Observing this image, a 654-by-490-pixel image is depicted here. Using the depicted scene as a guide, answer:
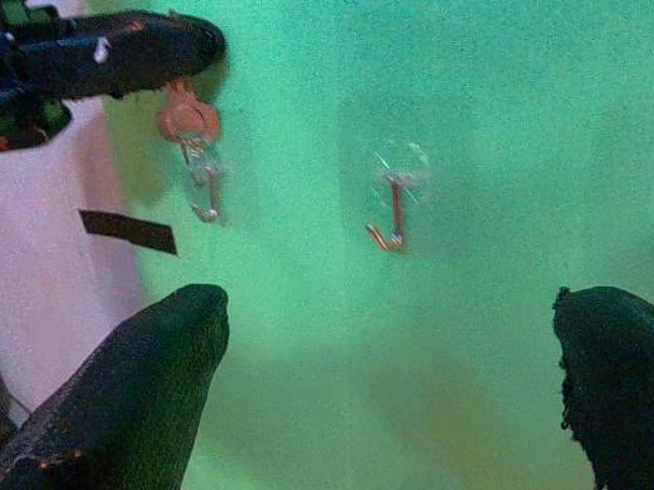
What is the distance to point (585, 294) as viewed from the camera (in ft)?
0.30

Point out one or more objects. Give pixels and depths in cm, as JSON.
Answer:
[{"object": "key", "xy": [186, 121], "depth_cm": 23.2}]

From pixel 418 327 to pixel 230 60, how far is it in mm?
134

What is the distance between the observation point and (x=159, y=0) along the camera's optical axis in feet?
0.76

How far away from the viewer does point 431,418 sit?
0.20 meters

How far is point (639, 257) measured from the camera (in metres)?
0.13

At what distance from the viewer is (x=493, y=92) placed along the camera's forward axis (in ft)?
0.48

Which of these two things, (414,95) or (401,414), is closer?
(414,95)

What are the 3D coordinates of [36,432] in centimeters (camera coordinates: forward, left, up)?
(6.2, 3.5, -2.3)

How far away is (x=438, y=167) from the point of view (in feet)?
0.54

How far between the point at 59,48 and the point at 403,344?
0.17m

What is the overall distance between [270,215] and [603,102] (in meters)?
0.14

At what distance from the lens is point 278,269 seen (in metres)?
0.23

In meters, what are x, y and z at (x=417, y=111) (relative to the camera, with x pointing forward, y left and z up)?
(0.163, -0.029, 0.043)

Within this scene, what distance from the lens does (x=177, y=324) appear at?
8.3 centimetres

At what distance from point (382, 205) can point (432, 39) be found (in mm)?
58

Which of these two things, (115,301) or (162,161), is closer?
(162,161)
